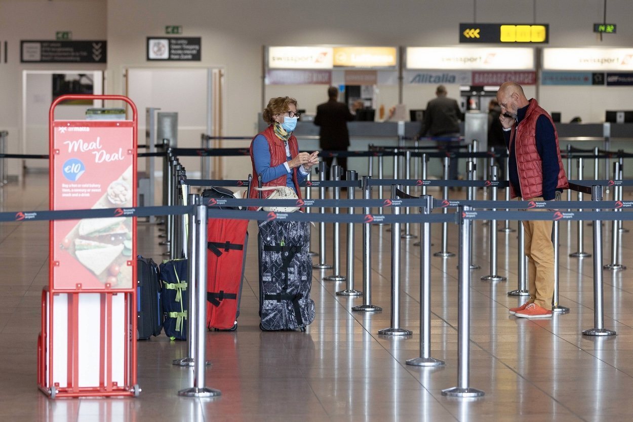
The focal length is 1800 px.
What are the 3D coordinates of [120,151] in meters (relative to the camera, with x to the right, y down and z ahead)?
(-0.86, -0.26, 7.85)

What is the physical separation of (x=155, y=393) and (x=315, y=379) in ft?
2.96

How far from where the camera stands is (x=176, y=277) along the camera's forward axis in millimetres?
10155

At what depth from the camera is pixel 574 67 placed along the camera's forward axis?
38.2 meters

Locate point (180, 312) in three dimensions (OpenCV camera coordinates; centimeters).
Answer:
(-77, 57, 1014)

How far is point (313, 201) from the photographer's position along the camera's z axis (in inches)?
384

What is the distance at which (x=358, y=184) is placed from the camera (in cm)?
1348

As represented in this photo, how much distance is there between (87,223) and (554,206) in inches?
145

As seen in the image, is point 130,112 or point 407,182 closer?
point 407,182

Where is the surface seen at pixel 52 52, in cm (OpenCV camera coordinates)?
(-618, -371, 4214)

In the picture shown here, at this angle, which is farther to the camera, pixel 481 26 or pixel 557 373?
pixel 481 26

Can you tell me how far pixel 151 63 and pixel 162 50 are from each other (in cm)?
46

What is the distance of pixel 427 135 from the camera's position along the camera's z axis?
3283 centimetres

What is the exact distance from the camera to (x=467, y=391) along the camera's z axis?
802 centimetres

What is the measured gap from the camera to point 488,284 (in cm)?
1420

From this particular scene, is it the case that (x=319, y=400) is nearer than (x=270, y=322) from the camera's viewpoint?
Yes

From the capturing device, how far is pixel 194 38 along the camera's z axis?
122ft

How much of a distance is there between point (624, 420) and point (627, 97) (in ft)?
105

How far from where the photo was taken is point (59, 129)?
7.81 meters

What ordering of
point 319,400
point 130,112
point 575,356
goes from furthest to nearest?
1. point 130,112
2. point 575,356
3. point 319,400

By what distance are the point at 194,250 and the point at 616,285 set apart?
20.7 ft

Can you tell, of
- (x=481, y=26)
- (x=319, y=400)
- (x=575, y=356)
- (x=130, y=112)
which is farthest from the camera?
(x=130, y=112)

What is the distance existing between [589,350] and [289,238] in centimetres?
194
